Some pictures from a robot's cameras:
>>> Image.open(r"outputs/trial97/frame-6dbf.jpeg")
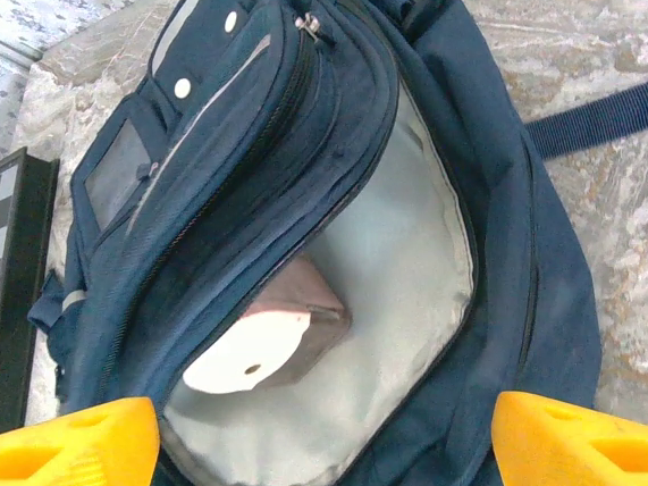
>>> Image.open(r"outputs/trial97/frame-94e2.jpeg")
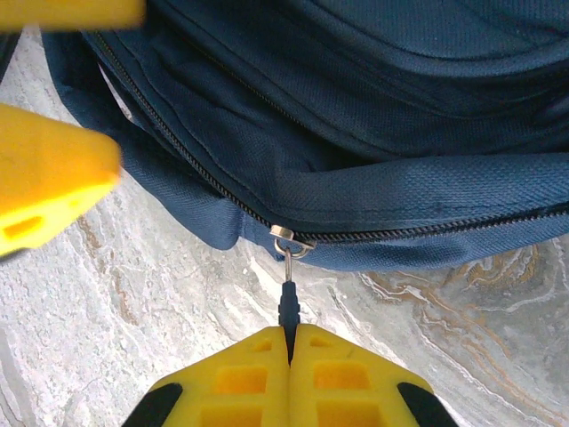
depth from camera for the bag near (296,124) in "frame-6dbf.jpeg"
14.0cm.
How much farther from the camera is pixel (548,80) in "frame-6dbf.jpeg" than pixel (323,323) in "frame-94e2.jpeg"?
9.4cm.
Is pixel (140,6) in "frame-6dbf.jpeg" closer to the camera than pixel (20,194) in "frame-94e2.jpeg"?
No.
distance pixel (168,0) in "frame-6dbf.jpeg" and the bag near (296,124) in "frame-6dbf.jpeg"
48.1cm.
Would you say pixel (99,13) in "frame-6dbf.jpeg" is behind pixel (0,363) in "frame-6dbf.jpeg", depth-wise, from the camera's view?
Yes.
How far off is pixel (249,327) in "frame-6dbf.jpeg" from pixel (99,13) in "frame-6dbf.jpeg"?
63.2cm.
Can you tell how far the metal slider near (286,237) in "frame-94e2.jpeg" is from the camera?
10.0cm.
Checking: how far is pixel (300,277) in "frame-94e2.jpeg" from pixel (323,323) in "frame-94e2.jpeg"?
2.5cm.
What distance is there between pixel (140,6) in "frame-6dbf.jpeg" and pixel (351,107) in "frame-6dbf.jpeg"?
53.1cm.
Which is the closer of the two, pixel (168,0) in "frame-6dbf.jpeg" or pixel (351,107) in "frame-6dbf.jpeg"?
Pixel (351,107) in "frame-6dbf.jpeg".
